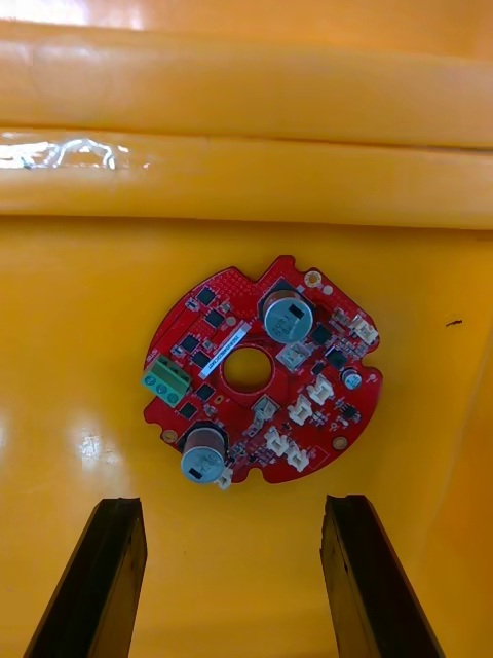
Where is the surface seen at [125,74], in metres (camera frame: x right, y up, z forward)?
(-0.018, 0.041, 0.067)

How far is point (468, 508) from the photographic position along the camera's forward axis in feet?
0.632

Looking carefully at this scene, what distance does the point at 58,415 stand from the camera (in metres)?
0.161

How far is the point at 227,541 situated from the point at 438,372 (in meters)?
0.129

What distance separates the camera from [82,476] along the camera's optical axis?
0.173 meters

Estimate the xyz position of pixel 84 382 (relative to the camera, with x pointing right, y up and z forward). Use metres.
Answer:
(-0.059, -0.025, 0.157)

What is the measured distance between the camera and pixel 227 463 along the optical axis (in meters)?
0.166

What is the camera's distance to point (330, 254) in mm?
151

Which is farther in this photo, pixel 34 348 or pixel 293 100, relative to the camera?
pixel 34 348

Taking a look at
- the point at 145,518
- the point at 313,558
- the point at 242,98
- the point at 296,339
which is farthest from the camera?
the point at 313,558

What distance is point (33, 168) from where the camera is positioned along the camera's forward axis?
0.232 ft

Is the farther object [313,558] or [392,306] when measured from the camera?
[313,558]

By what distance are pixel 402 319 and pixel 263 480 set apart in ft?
0.314

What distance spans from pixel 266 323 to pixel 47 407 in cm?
9.5

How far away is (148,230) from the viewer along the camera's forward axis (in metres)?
0.139

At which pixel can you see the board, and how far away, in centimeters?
[262, 375], 16.4 centimeters

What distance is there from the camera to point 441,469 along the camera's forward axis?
200mm
